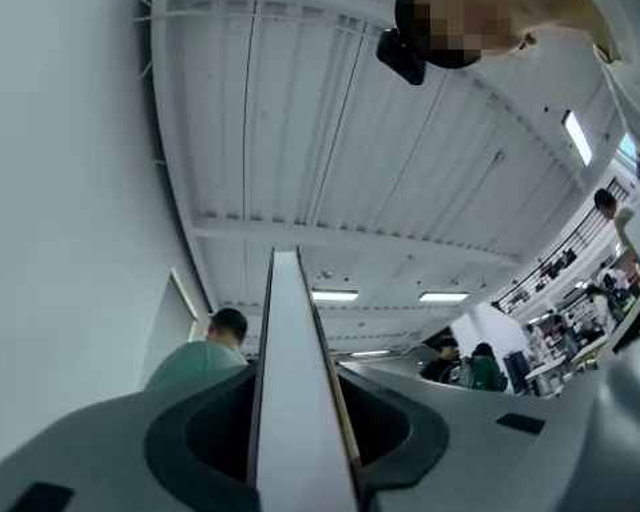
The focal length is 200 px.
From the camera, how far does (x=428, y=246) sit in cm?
257.8

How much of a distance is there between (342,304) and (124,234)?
339.2 cm

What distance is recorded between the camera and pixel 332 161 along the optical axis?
169.7 centimetres

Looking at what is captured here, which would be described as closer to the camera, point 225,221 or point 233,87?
point 233,87

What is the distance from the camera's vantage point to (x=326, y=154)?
166.3 cm

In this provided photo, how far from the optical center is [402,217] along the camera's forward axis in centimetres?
228.6

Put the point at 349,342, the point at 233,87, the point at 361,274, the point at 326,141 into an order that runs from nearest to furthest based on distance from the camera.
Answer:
the point at 233,87 < the point at 326,141 < the point at 361,274 < the point at 349,342

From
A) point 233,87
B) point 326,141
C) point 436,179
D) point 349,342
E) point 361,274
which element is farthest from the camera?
point 349,342

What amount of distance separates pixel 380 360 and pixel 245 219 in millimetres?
6030

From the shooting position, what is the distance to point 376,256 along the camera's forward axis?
108.18 inches

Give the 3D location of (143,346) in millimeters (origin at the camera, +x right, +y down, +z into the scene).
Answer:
(-1369, 718, 1146)

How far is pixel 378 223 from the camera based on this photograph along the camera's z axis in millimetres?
2326

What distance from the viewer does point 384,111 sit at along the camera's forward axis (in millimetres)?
1420

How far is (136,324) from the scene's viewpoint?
1.100m

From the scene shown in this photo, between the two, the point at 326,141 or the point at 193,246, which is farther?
the point at 193,246

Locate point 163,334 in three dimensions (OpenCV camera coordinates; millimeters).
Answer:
(-1780, 911, 1818)

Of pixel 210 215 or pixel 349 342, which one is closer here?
pixel 210 215

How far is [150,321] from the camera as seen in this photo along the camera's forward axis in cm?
129.7

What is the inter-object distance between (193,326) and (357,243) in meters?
2.858

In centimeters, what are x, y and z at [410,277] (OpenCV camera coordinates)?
(153.4, 34.9, 331.5)

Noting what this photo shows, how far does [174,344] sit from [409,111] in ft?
11.689

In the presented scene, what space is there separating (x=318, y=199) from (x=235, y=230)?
0.890 m

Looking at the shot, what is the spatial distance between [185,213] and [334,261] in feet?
6.183
